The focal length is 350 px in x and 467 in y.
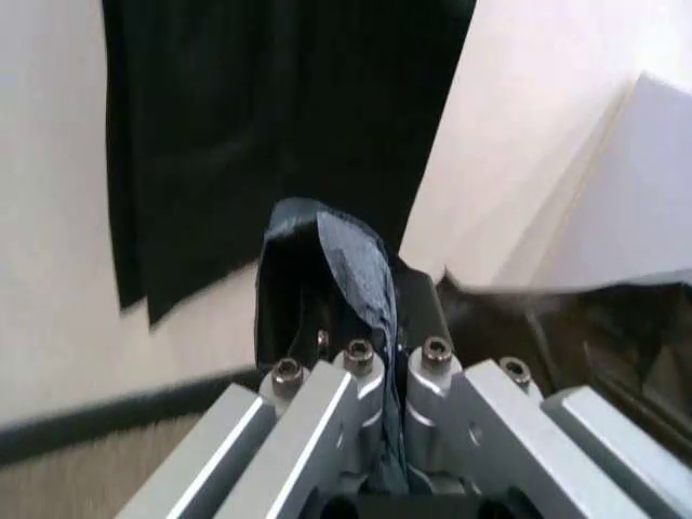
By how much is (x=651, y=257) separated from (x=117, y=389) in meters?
0.790

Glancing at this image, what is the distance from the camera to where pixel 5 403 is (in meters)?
0.382

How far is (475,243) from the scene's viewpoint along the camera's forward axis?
0.597m

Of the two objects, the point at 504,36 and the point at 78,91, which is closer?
the point at 78,91

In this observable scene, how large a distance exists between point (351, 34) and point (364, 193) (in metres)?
0.128

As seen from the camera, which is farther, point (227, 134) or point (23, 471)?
point (23, 471)

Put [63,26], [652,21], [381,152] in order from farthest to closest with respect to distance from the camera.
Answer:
[652,21]
[381,152]
[63,26]

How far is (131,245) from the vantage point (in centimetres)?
27.4

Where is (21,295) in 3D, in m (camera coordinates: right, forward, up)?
(-0.317, 0.336, -0.026)

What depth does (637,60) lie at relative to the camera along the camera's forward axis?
0.545m

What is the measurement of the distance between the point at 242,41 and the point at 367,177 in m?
0.170

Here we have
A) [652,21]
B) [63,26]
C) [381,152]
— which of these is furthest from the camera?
[652,21]

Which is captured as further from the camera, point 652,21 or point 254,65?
point 652,21

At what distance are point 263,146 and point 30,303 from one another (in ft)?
0.870

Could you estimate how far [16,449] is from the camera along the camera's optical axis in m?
0.412

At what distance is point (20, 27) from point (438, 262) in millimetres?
526

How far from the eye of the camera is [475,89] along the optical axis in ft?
1.456

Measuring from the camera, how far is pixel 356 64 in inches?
12.53

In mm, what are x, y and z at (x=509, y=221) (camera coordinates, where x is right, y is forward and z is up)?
(283, 607, 51)

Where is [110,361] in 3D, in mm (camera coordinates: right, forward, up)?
(-281, 413, -91)

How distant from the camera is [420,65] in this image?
12.97 inches

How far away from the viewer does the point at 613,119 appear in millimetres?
591

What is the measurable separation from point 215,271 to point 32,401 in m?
0.261
